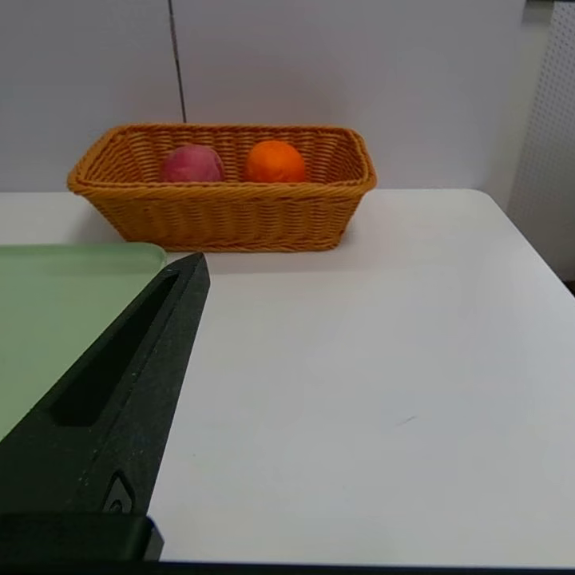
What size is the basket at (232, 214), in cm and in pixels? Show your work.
Actual span ≈ 27.2 cm
Edge pixels: (69, 187), (373, 187)
Apparent span = 373 − 69 = 304 px
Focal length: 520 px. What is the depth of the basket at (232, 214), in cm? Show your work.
Depth = focal length × actual span / apparent span = 520 × 27.2 / 304 = 46.5 cm
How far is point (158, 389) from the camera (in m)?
0.095
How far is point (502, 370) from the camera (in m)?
0.416
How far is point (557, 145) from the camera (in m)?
1.566
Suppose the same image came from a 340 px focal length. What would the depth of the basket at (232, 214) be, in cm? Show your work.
Depth = focal length × actual span / apparent span = 340 × 27.2 / 304 = 30.4 cm
